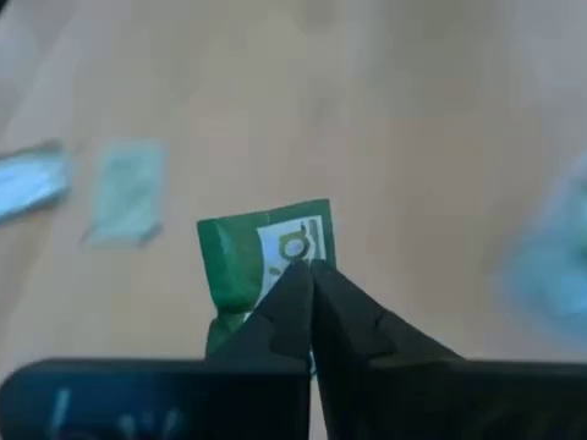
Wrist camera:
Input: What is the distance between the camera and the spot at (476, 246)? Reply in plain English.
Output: From the lens, the spot at (476, 246) is about 224 millimetres away.
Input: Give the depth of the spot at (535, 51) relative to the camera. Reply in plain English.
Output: From the lens, the spot at (535, 51) is about 303 millimetres away.
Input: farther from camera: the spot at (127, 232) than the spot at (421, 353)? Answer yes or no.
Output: Yes
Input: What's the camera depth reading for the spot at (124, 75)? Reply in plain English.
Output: The spot at (124, 75) lies at roughly 239 millimetres from the camera.
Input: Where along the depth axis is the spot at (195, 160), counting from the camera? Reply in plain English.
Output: The distance from the camera to the spot at (195, 160) is 220 millimetres.
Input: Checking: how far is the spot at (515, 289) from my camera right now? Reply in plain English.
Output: In camera coordinates, the spot at (515, 289) has a depth of 215 millimetres.
